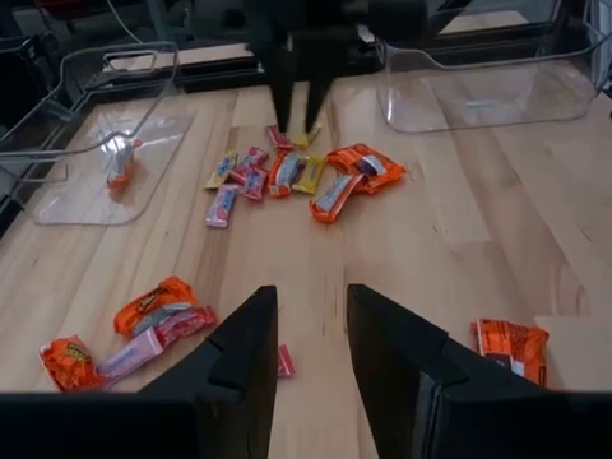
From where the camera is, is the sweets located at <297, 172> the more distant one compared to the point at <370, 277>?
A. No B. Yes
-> B.
